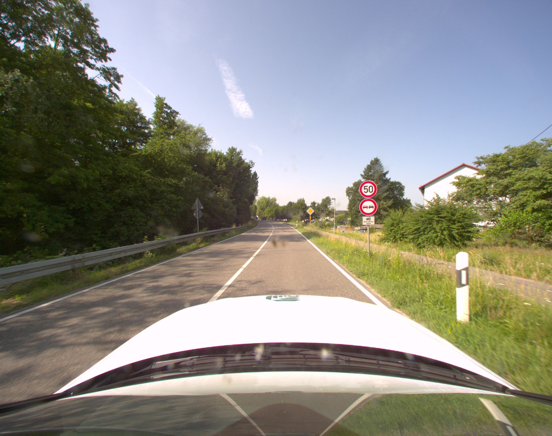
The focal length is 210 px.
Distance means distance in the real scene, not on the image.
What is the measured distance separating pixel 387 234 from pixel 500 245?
6048mm

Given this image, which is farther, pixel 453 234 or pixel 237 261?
pixel 453 234

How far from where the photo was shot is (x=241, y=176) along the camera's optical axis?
44.5 meters

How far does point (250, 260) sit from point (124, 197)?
48.6 feet

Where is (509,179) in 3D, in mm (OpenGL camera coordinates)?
(11671, 1892, -10502)

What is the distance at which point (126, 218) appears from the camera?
15.2 metres

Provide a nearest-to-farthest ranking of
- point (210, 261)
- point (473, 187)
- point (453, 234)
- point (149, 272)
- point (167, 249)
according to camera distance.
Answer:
point (149, 272) < point (210, 261) < point (167, 249) < point (453, 234) < point (473, 187)

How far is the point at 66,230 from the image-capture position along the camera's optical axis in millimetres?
13403

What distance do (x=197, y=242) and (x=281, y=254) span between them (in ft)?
19.8

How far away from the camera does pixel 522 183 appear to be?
32.6 feet

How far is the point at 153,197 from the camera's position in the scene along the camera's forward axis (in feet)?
57.8

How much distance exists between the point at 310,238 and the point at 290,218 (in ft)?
194

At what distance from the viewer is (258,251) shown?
1011 cm

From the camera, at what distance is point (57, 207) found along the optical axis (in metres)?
13.9

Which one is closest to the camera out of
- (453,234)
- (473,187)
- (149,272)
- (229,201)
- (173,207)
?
(149,272)

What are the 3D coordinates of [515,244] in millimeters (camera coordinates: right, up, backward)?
(10455, -1192, -9148)

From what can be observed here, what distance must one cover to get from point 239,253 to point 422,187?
117 feet

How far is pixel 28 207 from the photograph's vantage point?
11658mm

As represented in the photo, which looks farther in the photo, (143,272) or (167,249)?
(167,249)

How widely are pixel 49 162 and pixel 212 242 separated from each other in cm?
1112

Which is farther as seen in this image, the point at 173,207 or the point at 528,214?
the point at 173,207

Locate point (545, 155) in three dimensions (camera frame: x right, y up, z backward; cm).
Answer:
(1277, 288, -992)

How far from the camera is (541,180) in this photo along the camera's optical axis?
901 centimetres
